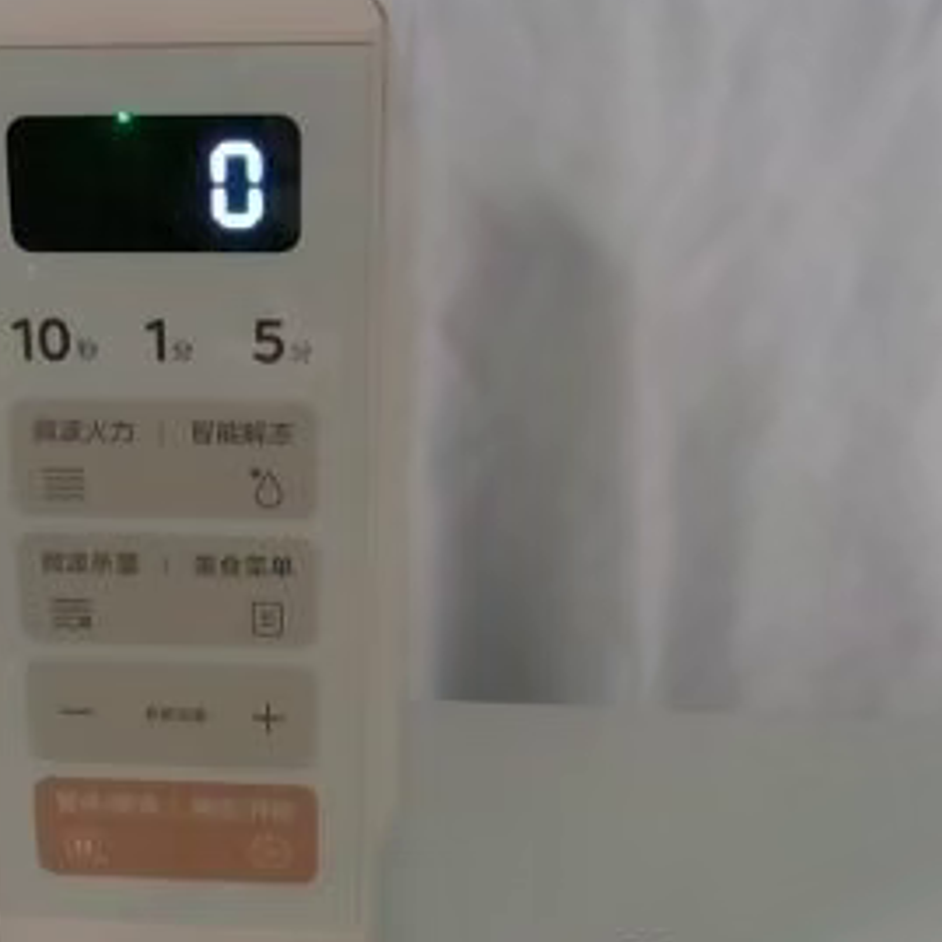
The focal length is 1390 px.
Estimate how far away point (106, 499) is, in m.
0.266
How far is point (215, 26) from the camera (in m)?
0.239
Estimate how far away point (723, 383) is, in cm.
59.9
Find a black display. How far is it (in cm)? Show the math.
Position in the image: (113, 180)
Edge pixels: (8, 182), (299, 182)
Span in pixels = 299 - 8 = 291 px
Real span: about 5.2 cm
Distance = focal length * real span / span in pixels = 1390 * 5.2 / 291 = 24.8 cm
